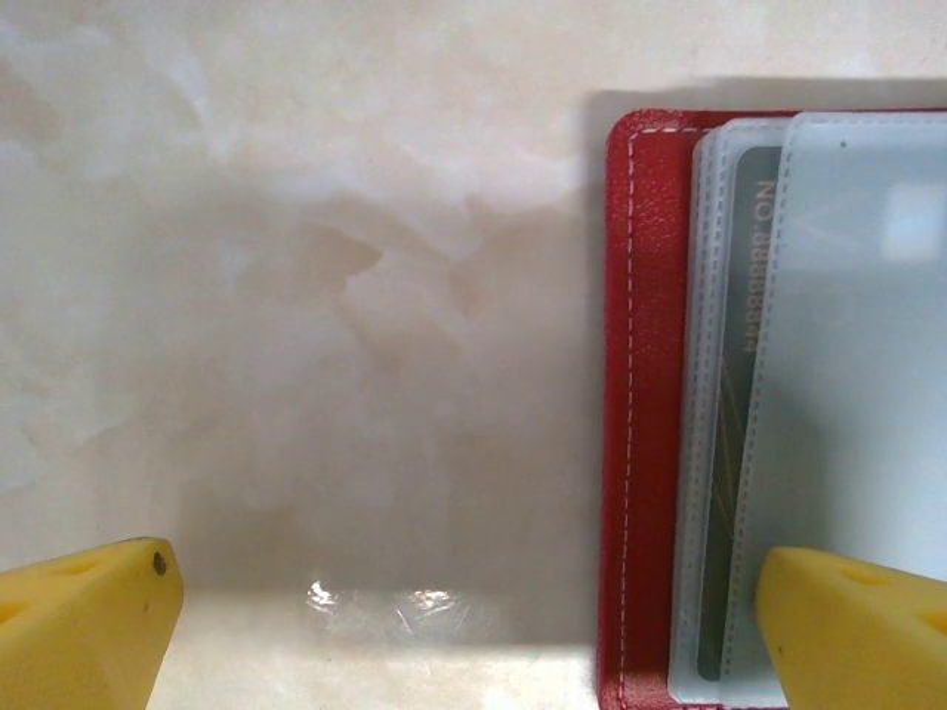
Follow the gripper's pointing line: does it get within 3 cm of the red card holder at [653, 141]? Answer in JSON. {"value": false}
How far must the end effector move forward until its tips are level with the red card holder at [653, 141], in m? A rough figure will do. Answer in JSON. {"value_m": 0.03}
